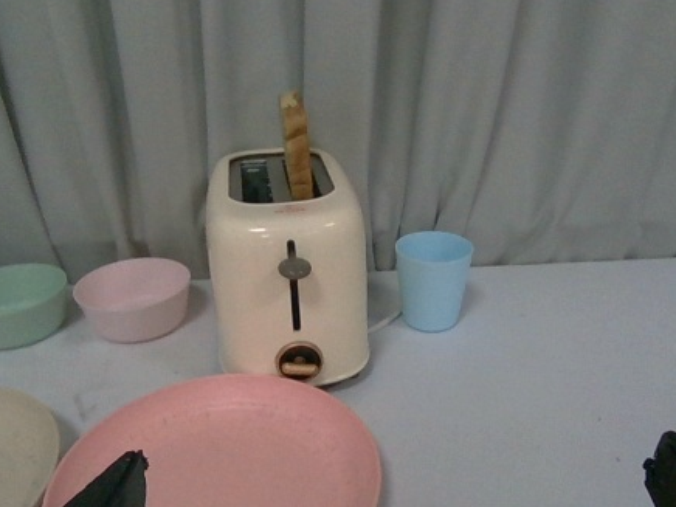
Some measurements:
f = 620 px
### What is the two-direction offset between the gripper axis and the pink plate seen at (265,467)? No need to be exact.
0.05 m left; 0.26 m down

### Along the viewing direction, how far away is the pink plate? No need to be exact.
0.47 m

